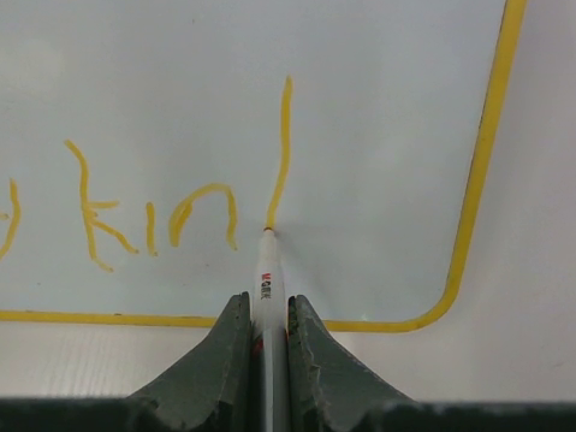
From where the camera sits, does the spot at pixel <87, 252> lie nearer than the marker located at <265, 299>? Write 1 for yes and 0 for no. 0
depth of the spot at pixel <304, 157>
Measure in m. 0.199 m
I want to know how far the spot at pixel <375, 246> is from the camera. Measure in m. 0.219 m
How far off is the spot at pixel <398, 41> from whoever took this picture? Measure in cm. 17.6 cm
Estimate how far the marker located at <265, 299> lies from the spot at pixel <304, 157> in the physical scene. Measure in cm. 7.3 cm
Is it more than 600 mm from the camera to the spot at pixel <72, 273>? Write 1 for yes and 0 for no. 0
